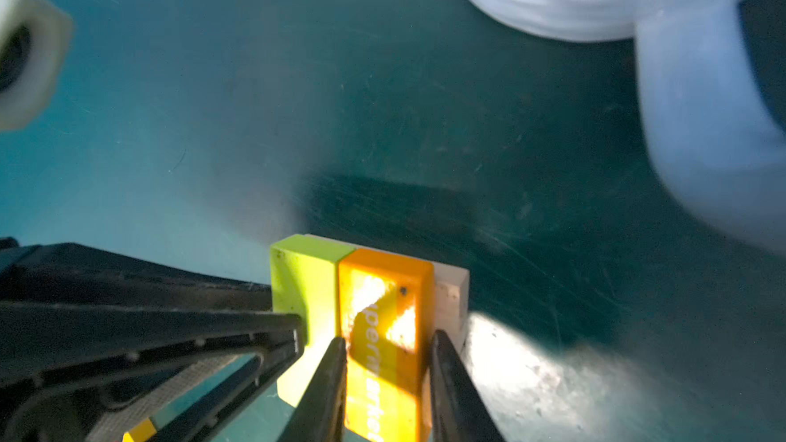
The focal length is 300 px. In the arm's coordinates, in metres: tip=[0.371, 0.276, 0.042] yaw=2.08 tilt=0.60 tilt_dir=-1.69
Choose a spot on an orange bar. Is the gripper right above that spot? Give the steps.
Orange bar: at (384, 282)
Going straight down, the gripper lands at: (376, 350)
Offset right in the picture: about 0.003 m
Offset up in the picture: about 0.022 m
Picture right, in the arm's axes = (cos(yaw), sin(yaw)) = (cos(2.08), sin(2.08)) = (-0.487, 0.873)
Picture up, in the arm's axes = (-sin(yaw), cos(yaw)) = (-0.873, -0.487)
Move = offset right * picture right + offset up * picture up = 0.003 * (-0.487, 0.873) + 0.022 * (-0.873, -0.487) = (-0.021, -0.008) m
Goal = tip + move = (0.371, 0.276) + (-0.021, -0.008) = (0.350, 0.268) m
Distance to move = sqrt((-0.021)^2 + (-0.008)^2) = 0.022 m
Lined up (within 0.02 m)? 0.022 >= 0.02, so no
